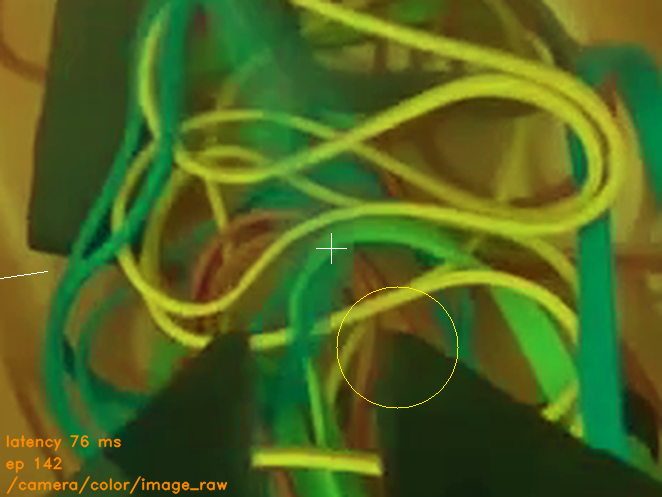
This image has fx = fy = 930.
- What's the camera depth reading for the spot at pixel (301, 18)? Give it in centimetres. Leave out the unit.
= 13.5
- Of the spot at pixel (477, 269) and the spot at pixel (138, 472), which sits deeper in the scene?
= spot at pixel (477, 269)
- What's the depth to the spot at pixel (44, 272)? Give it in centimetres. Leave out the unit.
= 15.7
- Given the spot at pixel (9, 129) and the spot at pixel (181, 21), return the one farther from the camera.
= spot at pixel (9, 129)
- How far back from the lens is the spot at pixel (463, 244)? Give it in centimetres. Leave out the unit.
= 13.4
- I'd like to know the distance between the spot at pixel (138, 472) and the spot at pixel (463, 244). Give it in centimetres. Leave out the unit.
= 7.4
